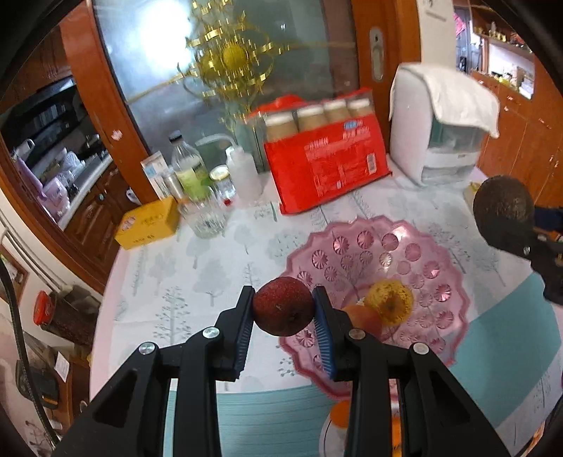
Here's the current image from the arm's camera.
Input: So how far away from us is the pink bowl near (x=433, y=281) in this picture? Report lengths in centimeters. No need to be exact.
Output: Roughly 27 cm from the viewpoint.
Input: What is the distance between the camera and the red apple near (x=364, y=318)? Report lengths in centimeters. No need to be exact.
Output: I'd say 23 cm.
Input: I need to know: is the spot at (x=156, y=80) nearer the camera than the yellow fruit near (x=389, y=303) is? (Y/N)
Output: N
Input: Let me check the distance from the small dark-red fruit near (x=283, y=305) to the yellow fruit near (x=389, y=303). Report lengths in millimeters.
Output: approx 209 mm
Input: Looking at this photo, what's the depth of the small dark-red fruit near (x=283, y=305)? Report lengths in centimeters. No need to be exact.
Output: 10 cm or so.
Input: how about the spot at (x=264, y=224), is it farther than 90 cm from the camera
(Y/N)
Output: N
